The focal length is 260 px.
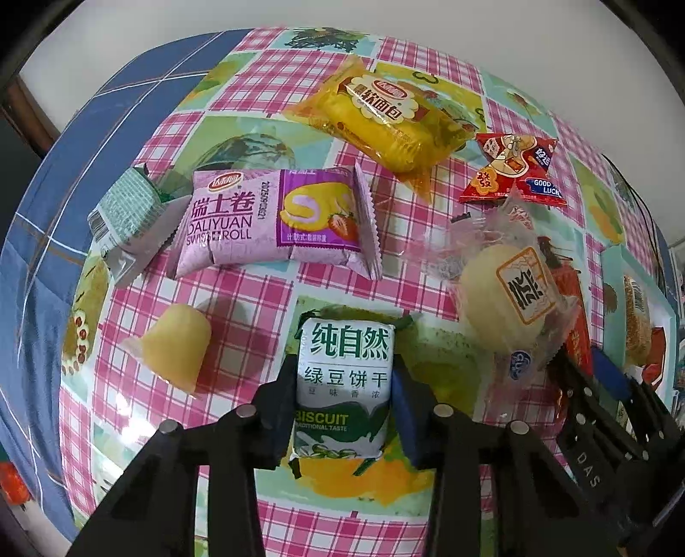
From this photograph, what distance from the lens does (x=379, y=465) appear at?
0.120m

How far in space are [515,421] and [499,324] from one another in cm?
4.8

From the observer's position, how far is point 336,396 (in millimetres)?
102

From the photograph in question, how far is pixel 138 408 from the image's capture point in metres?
0.113

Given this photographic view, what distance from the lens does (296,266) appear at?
141 millimetres

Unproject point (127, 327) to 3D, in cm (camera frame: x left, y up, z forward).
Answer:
(13.3, -2.0, 12.4)

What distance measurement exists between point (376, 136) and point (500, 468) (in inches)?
6.45

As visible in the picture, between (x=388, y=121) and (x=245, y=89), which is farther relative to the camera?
(x=245, y=89)

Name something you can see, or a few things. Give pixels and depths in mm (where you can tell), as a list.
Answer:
- green-white packet [124,210]: 112 mm
- green-and-white biscuit pack [344,343]: 108 mm
- yellow bread pack [385,120]: 120 mm
- red triangular packet [509,172]: 126 mm
- clear-wrapped bun [501,300]
- yellow jelly cup [175,351]: 96 mm

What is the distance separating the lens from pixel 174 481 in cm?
4.6

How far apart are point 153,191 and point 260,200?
0.252 feet

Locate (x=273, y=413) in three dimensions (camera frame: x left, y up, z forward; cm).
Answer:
(2.2, -3.9, 7.9)

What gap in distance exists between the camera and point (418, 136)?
12.3cm

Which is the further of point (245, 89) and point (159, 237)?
point (245, 89)

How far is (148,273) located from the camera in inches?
5.21

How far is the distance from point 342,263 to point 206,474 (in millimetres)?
140

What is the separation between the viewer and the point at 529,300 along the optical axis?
0.095 metres

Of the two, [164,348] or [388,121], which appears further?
[388,121]
